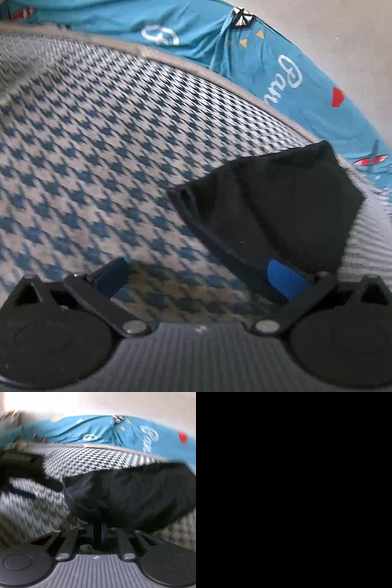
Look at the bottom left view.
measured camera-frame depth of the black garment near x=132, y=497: 9 in
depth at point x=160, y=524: 7 in
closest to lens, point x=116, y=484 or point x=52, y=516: point x=52, y=516
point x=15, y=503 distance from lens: 9 in
